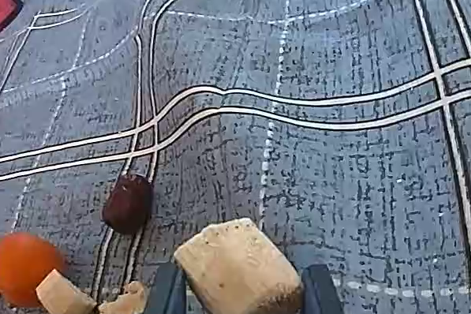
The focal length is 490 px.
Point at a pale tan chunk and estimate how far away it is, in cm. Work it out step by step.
Pixel: (241, 286)
Endpoints: (201, 304), (281, 251)
Span in pixels = sqrt((281 - 201)^2 + (304 - 251)^2) = 96 px
Physical span ≈ 2.2 cm
Distance from the camera = focal length * physical span / span in pixels = 490 * 2.2 / 96 = 11.2 cm
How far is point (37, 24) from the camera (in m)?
0.374
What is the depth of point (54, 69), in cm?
31.5
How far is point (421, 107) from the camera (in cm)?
17.7
